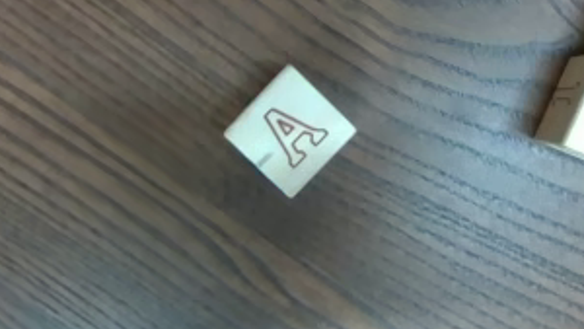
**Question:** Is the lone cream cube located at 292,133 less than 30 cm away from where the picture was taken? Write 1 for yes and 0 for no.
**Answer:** 1

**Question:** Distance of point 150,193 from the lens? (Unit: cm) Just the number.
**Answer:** 22.9

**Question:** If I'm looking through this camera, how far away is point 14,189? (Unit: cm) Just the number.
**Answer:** 23.1

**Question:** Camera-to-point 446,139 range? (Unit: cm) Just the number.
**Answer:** 22.3

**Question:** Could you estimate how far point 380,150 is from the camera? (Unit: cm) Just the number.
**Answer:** 22.5

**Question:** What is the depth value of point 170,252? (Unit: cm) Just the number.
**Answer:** 23.1

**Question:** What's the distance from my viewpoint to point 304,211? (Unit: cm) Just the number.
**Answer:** 22.8

